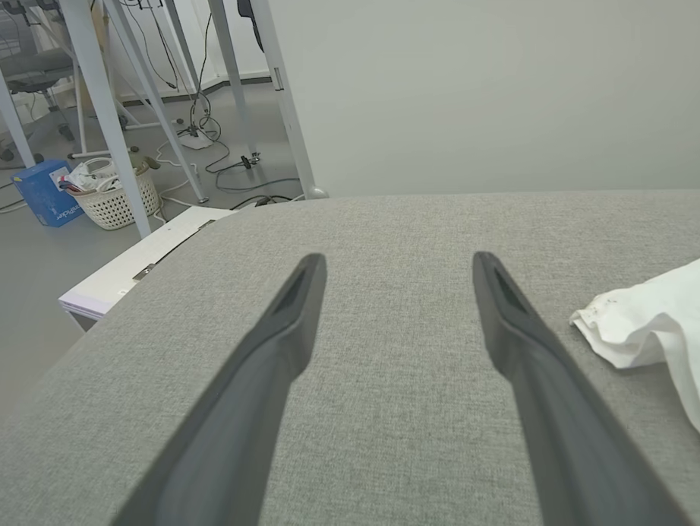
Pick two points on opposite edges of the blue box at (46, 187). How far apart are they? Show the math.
True span ≈ 20.8 cm
Edge pixels: (37, 165), (63, 223)
Span in pixels = √((63 − 37)² + (223 − 165)²) = 64 px
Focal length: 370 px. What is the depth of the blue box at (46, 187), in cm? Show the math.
Depth = focal length × true span / span in pixels = 370 × 20.8 / 64 = 120.2 cm
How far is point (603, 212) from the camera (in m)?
0.309
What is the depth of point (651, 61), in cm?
45.0
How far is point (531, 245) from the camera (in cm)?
27.6
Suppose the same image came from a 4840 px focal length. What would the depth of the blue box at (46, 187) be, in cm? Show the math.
Depth = focal length × true span / span in pixels = 4840 × 20.8 / 64 = 1573.0 cm
